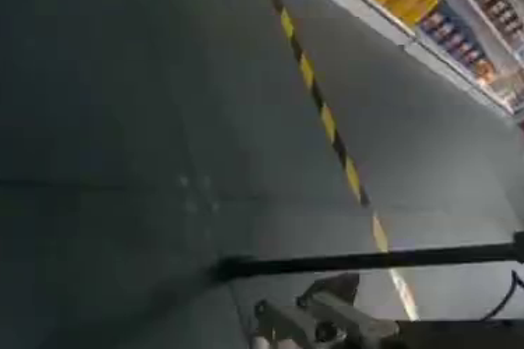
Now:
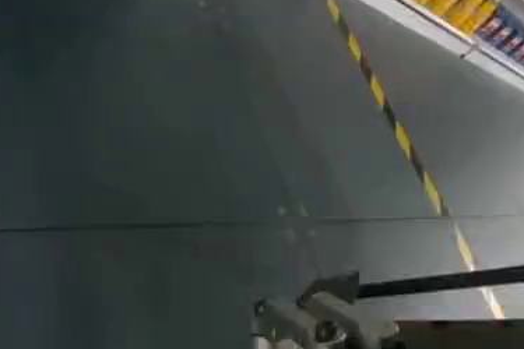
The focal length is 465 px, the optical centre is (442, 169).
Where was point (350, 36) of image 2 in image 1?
[282, 11]
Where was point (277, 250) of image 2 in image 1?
[174, 222]
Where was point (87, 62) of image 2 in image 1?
out of view
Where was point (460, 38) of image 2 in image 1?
[400, 28]
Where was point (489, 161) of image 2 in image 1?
[417, 153]
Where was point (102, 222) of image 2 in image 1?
out of view
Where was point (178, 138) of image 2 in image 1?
[68, 93]
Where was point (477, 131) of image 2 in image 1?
[408, 123]
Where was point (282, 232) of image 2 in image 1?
[182, 203]
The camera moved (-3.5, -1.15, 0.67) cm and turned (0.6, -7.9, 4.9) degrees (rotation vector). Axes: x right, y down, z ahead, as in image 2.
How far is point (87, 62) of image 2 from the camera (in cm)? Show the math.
In image 1: out of view, so can't triangulate
Depth ≈ 66.5 cm
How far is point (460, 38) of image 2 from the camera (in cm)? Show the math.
In image 1: (400, 28)
Lens distortion: small
With the camera's turn undone = (400, 28) rotated by (-0.6, 7.9, -4.9) degrees = (453, 35)
Shift in x = 453 - 460 = -7 px, too small to triangulate
Depth ≈ 220.8 cm
